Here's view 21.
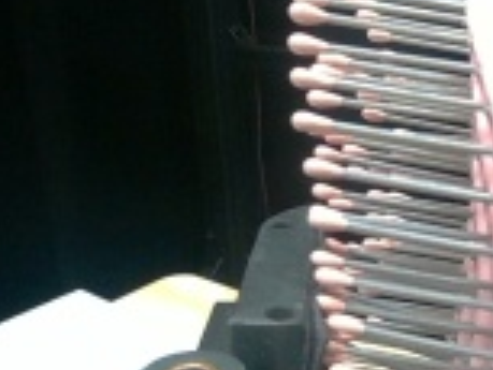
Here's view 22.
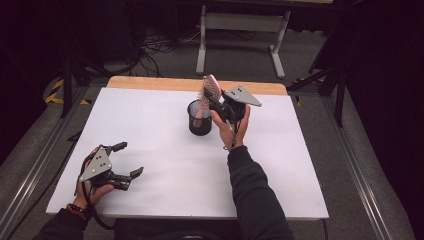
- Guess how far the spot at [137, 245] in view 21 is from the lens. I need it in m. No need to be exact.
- Roughly 1.5 m
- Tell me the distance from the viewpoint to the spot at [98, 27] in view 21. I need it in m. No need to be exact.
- Roughly 1.3 m
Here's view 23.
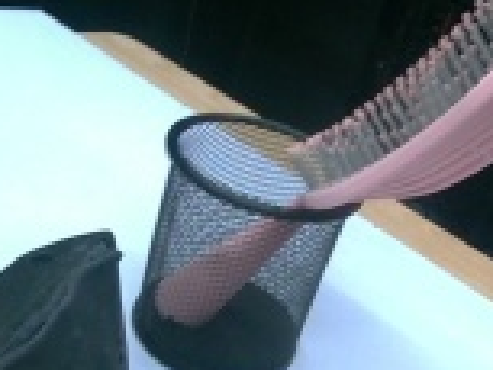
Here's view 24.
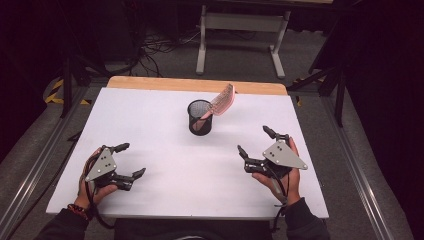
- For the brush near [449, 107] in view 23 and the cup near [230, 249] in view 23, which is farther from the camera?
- The cup
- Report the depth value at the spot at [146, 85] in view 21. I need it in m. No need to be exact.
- Roughly 1.4 m
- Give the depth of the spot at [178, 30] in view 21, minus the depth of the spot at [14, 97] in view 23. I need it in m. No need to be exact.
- 0.9 m
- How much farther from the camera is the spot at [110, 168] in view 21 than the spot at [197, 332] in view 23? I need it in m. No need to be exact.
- 1.1 m
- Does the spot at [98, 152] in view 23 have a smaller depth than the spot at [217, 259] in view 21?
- Yep
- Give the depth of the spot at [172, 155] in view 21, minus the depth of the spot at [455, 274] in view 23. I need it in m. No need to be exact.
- 1.0 m
